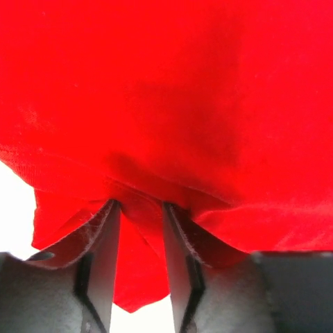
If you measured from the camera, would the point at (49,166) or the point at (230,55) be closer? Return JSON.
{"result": "point at (230,55)"}
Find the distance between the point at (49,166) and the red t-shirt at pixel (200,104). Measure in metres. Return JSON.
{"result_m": 0.077}
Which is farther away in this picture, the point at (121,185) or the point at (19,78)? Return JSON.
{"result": "point at (121,185)"}
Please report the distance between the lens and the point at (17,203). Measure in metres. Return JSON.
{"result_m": 0.147}
